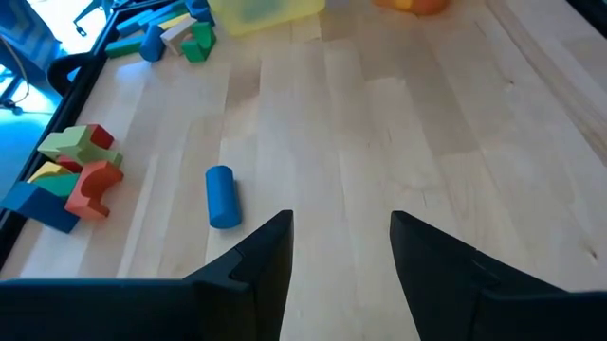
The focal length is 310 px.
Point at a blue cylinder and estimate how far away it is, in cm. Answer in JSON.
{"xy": [221, 197], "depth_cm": 29.9}
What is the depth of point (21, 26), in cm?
214.8
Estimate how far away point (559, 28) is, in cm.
37.6
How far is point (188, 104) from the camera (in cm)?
42.7
